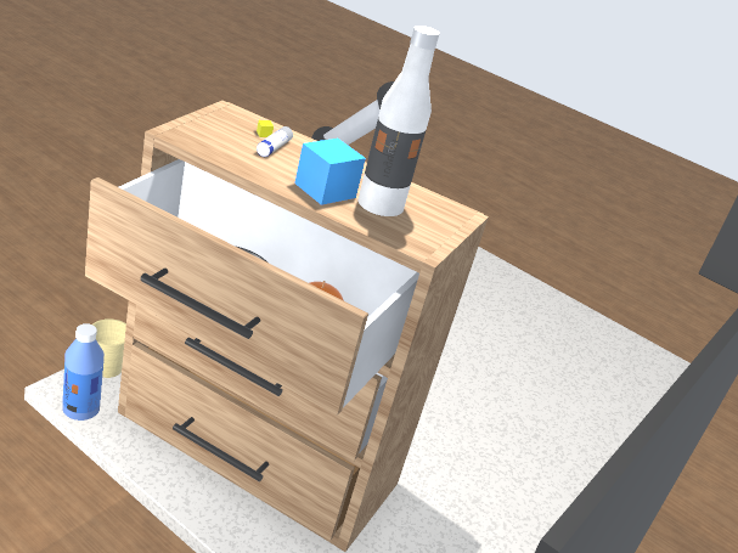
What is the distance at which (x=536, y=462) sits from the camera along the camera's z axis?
5.161 feet

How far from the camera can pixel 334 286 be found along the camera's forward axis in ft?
3.91

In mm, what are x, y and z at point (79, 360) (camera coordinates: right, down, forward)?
(-440, 128, 1344)

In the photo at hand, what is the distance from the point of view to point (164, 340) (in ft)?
4.26

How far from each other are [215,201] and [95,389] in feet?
1.27

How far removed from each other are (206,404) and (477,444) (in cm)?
51.4

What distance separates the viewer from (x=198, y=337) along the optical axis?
109.4cm

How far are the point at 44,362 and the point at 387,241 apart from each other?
1990 millimetres

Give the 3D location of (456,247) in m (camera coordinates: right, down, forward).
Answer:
(0.106, -0.036, 1.097)

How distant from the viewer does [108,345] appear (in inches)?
57.05

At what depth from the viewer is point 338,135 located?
65.17 inches

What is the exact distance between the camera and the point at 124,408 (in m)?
1.43

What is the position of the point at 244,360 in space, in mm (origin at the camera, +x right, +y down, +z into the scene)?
(-149, 101, 1072)

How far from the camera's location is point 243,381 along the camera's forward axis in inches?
49.38

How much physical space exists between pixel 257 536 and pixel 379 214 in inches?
20.43

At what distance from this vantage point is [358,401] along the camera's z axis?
1169mm

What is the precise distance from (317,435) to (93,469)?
143.2cm
